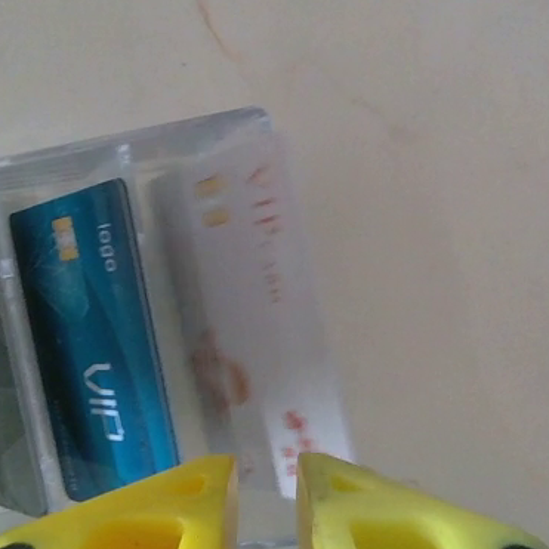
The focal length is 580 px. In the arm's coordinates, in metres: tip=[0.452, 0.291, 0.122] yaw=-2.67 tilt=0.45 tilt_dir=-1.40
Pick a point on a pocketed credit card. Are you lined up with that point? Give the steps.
Pocketed credit card: at (74, 241)
Where the gripper would land: (224, 363)
Gap right in the picture ≈ -0.039 m
Gap up in the picture ≈ 0.039 m
Picture right, in the arm's axes = (cos(yaw), sin(yaw)) = (cos(-2.67), sin(-2.67)) = (-0.891, -0.454)
Picture up, in the arm's axes = (-sin(yaw), cos(yaw)) = (0.454, -0.891)
Move = gap right × picture right + gap up × picture up = -0.039 × (-0.891, -0.454) + 0.039 × (0.454, -0.891) = (0.052, -0.017) m
New position = tip + move = (0.452, 0.291) + (0.052, -0.017) = (0.504, 0.274) m
Distance to move = √(0.052² + (-0.017)²) = 0.055 m
Lined up (within 0.02 m)? 0.055 ≥ 0.02, so no
